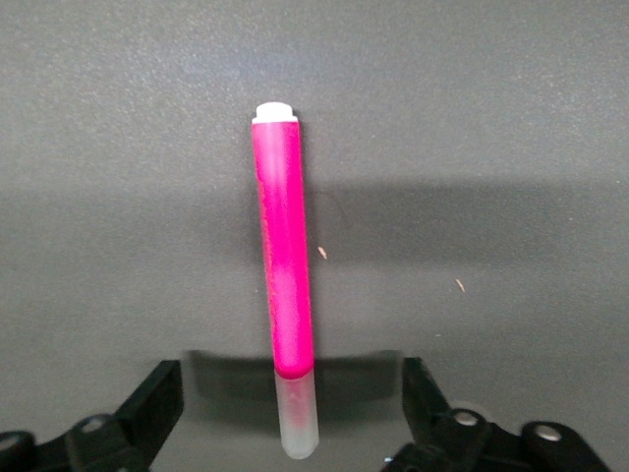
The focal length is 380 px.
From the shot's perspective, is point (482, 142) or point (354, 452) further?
point (354, 452)

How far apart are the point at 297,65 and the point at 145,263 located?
0.10 m

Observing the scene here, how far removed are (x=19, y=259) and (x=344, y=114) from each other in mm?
142

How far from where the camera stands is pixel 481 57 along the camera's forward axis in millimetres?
131

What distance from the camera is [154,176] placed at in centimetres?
14.4

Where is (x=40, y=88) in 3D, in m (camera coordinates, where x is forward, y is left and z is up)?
(0.138, 0.101, 0.055)

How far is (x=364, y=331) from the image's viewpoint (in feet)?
0.51

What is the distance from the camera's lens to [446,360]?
157 mm

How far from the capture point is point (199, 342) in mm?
158

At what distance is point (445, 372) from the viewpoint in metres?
0.16

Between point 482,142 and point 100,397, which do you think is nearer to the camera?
point 482,142

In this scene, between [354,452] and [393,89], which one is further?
[354,452]

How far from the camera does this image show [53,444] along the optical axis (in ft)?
0.35

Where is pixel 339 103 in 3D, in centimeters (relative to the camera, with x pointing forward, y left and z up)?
(13.6, -0.8, 4.9)

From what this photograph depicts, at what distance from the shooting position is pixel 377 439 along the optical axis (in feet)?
0.54

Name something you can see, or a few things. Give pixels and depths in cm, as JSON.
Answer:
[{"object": "pink marker", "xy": [286, 296], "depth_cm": 13.9}]

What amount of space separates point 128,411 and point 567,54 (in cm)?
18.6

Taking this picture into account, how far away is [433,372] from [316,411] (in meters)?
0.05
